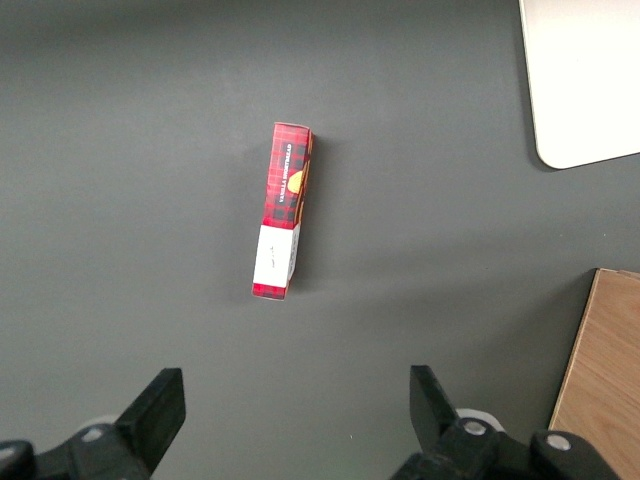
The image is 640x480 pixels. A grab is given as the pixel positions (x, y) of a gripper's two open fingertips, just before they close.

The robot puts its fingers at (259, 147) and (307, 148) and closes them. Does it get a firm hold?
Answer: No

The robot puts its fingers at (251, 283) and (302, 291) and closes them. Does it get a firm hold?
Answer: No

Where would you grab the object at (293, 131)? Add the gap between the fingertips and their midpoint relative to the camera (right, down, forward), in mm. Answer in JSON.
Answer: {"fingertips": [[260, 209], [306, 217]], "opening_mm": 60, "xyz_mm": [-50, -41, 493]}

